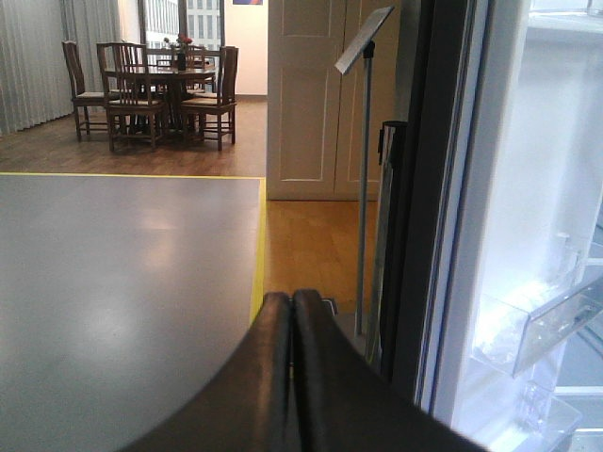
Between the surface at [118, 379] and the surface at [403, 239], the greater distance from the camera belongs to the surface at [118, 379].
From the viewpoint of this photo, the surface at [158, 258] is 2.42 m away.
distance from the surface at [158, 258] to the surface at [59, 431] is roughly 1.15 m
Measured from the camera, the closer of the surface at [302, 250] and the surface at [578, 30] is the surface at [578, 30].
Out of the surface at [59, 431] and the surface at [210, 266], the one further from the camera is the surface at [210, 266].
